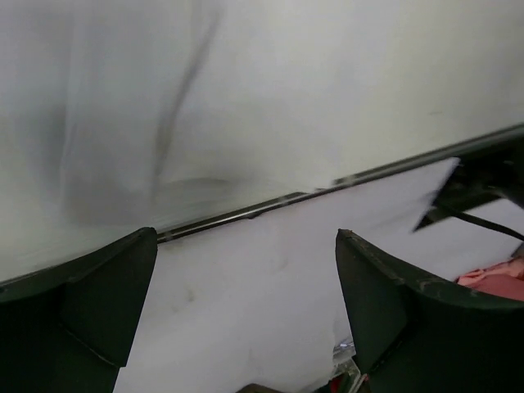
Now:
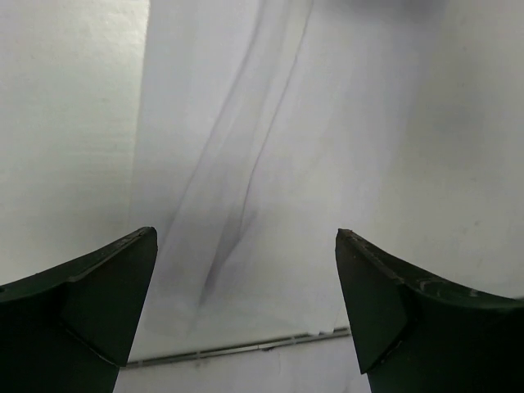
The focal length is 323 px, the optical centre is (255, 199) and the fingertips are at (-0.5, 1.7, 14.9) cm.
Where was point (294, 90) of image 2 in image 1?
out of view
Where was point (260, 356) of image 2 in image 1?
[245, 225]
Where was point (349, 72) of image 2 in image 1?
out of view
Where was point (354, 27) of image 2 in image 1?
out of view
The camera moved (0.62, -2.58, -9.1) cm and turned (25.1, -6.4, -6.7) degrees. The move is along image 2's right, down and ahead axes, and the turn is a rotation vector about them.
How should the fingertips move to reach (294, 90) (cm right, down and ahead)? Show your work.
In image 1: out of view, so can't triangulate
Depth by eye: about 25.4 cm
Right of the camera = (x - centre x) * depth / focal length = (294 - 255) * 25.4 / 323 = 3.1 cm
Down from the camera = (y - centre y) * depth / focal length = (90 - 199) * 25.4 / 323 = -8.6 cm
Offset = (right, down, depth) - fingertips = (3.1, -8.6, 25.4) - (-0.5, 1.7, 14.9) = (3.6, -10.3, 10.5) cm
Is that point where the fingertips would close? no
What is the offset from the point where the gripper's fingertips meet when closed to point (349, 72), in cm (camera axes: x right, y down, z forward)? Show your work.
In image 1: out of view, so can't triangulate
Depth by eye: about 26.0 cm
Right of the camera = (x - centre x) * depth / focal length = (349 - 255) * 26.0 / 323 = 7.6 cm
Down from the camera = (y - centre y) * depth / focal length = (72 - 199) * 26.0 / 323 = -10.2 cm
Offset = (right, down, depth) - fingertips = (7.6, -10.2, 26.0) - (-0.5, 1.7, 14.9) = (8.1, -11.9, 11.1) cm
Is that point where the fingertips would close? no
